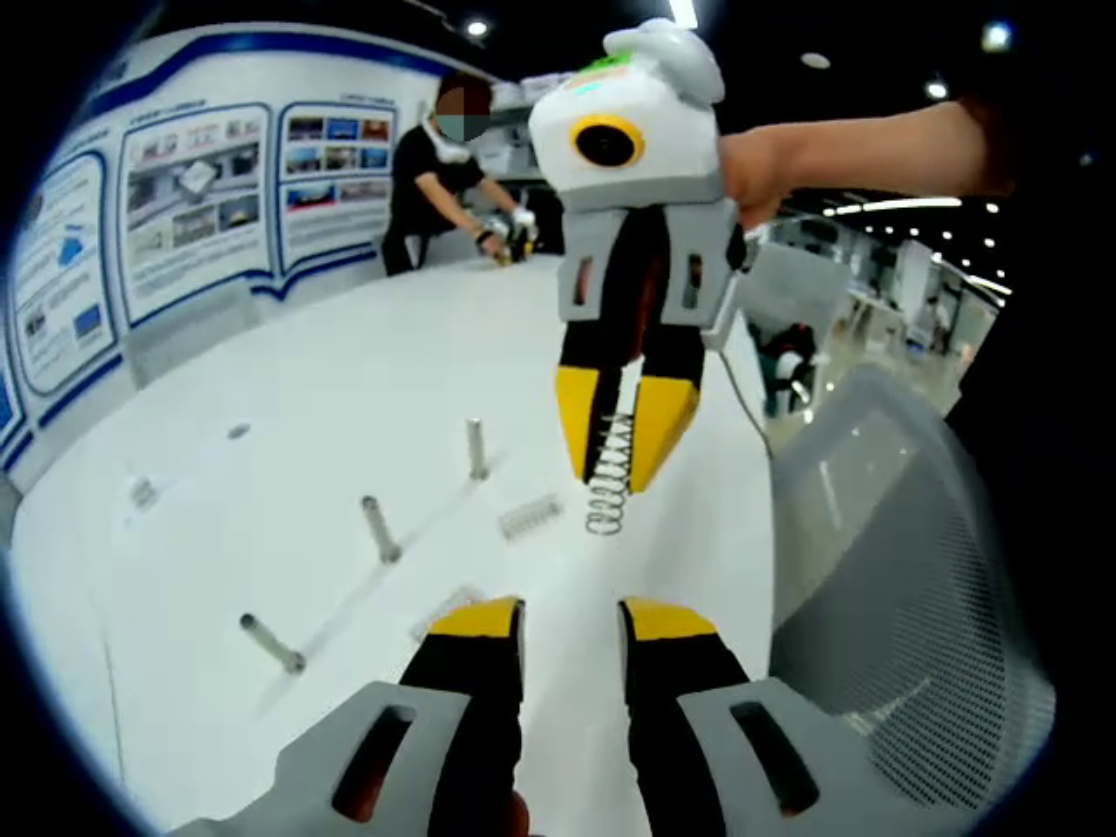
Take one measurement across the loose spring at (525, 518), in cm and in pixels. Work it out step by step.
Real size ≈ 5.3 cm
Opposite edges: (500, 531), (560, 502)
Size in pixels = sqrt((560 - 500)^2 + (531 - 502)^2) = 67 px
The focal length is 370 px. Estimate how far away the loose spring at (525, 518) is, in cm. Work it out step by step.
Depth = focal length * real size / size in pixels = 370 * 5.3 / 67 = 29.3 cm
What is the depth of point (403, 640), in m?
0.19
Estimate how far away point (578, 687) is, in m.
0.17
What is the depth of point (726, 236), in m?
0.13
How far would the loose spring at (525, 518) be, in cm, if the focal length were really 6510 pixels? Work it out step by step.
Depth = focal length * real size / size in pixels = 6510 * 5.3 / 67 = 515.0 cm
